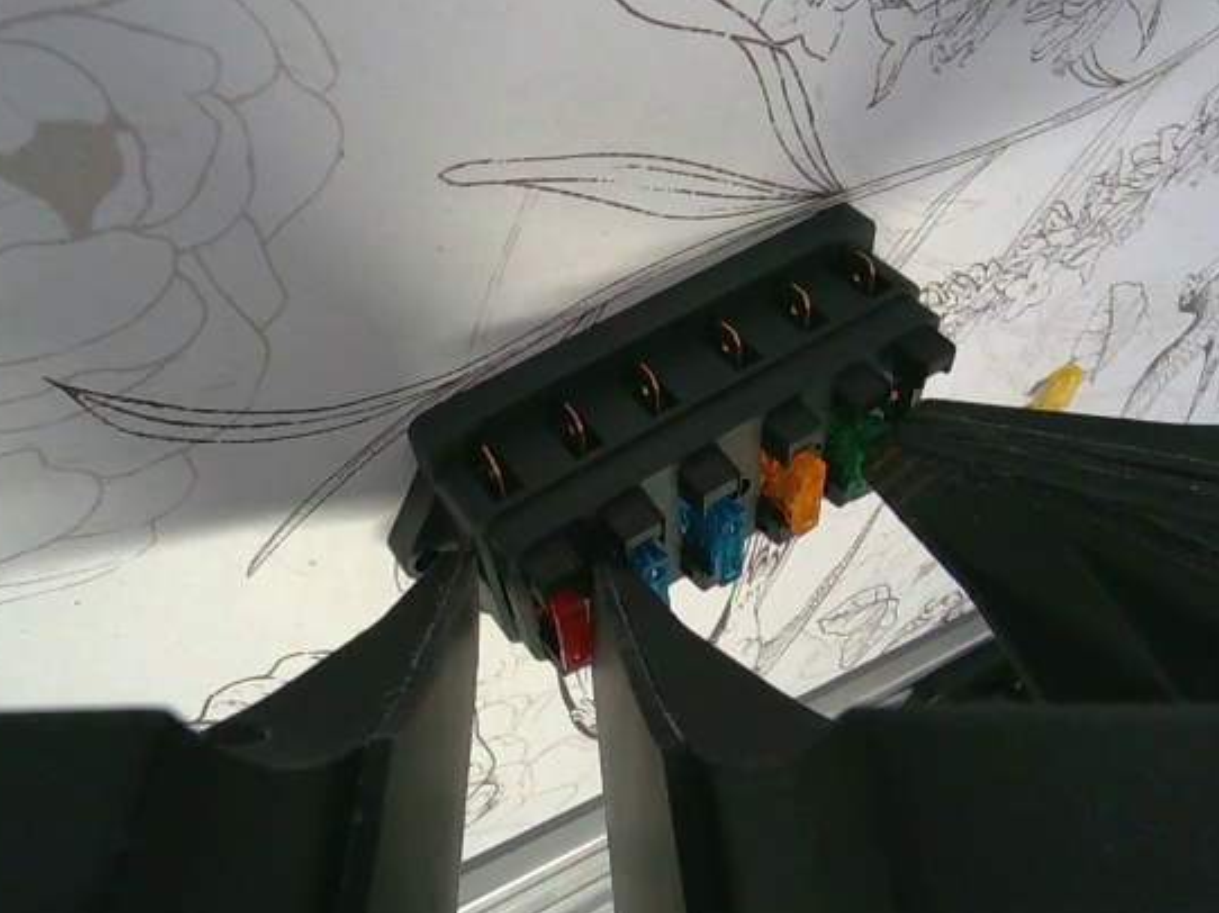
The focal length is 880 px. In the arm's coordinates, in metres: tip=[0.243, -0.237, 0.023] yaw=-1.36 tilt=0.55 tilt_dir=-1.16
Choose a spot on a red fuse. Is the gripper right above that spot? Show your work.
Red fuse: pixel (570, 612)
Where the gripper would land: (506, 570)
Offset right in the picture ~ 0.004 m
Offset up in the picture ~ 0.003 m
Picture right, in the arm's axes = (cos(yaw), sin(yaw)) = (cos(-1.36), sin(-1.36)) = (0.209, -0.978)
Picture up, in the arm's axes = (-sin(yaw), cos(yaw)) = (0.978, 0.209)
Move = offset right * picture right + offset up * picture up = 0.004 * (0.209, -0.978) + 0.003 * (0.978, 0.209) = (0.004, -0.003) m
Goal = tip + move = (0.243, -0.237) + (0.004, -0.003) = (0.247, -0.240) m
Distance to move = sqrt(0.004**2 + (-0.003)**2) = 0.005 m
Lined up (within 0.02 m)? 0.005 < 0.02, so yes
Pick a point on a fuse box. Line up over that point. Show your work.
Fuse box: pixel (689, 428)
Where the gripper would land: (506, 570)
Offset right in the picture ~ 0.033 m
Offset up in the picture ~ 0.021 m
Picture right, in the arm's axes = (cos(yaw), sin(yaw)) = (cos(-1.36), sin(-1.36)) = (0.209, -0.978)
Picture up, in the arm's axes = (-sin(yaw), cos(yaw)) = (0.978, 0.209)
Move = offset right * picture right + offset up * picture up = 0.033 * (0.209, -0.978) + 0.021 * (0.978, 0.209) = (0.027, -0.028) m
Goal = tip + move = (0.243, -0.237) + (0.027, -0.028) = (0.270, -0.265) m
Distance to move = sqrt(0.027**2 + (-0.028)**2) = 0.039 m
Lined up to begin with (within 0.02 m)? 0.039 >= 0.02, so no
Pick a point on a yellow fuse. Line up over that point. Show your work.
Yellow fuse: pixel (1053, 394)
Where the gripper would land: (506, 570)
Offset right in the picture ~ 0.202 m
Offset up in the picture ~ -0.059 m, ignoring height (the point only appears above the landing spot because of the viewpoint)
Picture right, in the arm's axes = (cos(yaw), sin(yaw)) = (cos(-1.36), sin(-1.36)) = (0.209, -0.978)
Picture up, in the arm's axes = (-sin(yaw), cos(yaw)) = (0.978, 0.209)
Move = offset right * picture right + offset up * picture up = 0.202 * (0.209, -0.978) + (-0.059) * (0.978, 0.209) = (-0.015, -0.210) m
Goal = tip + move = (0.243, -0.237) + (-0.015, -0.210) = (0.228, -0.447) m
Distance to move = sqrt((-0.015)**2 + (-0.210)**2) = 0.211 m
Lined up to begin with (within 0.02 m)? 0.211 >= 0.02, so no
